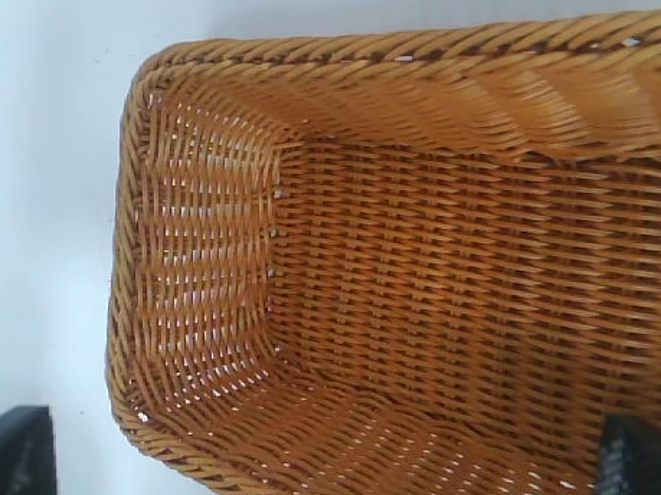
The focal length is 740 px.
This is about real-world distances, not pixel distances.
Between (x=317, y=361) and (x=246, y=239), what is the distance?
7.5 cm

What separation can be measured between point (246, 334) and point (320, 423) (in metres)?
0.08

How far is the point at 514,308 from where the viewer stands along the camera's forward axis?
308mm

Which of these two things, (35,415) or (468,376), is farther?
(468,376)

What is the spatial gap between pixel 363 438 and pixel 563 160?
0.484 feet

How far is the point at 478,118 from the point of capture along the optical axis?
282 mm

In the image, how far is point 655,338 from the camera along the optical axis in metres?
0.27

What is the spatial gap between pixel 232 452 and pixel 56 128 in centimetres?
32.8

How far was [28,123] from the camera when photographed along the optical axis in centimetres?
57.9

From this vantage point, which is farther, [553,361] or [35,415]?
[553,361]

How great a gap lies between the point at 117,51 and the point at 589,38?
1.208 feet

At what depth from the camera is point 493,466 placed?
304 mm

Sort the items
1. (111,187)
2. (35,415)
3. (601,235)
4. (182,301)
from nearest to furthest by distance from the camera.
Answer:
(35,415)
(601,235)
(182,301)
(111,187)

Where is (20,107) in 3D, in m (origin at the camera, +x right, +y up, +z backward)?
(-0.243, 0.110, -0.587)

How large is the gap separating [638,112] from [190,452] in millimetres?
230

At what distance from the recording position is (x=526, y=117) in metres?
0.27

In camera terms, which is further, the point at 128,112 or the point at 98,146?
the point at 98,146

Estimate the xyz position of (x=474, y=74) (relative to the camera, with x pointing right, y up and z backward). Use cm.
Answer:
(4.6, 5.5, -23.6)

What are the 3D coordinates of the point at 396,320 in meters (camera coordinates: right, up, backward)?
(0.031, -0.034, -0.345)

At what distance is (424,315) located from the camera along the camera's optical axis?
0.34 metres

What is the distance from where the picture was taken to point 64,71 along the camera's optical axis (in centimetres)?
54.3

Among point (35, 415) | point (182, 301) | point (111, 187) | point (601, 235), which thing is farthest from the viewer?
point (111, 187)

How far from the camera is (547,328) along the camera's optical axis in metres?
0.30
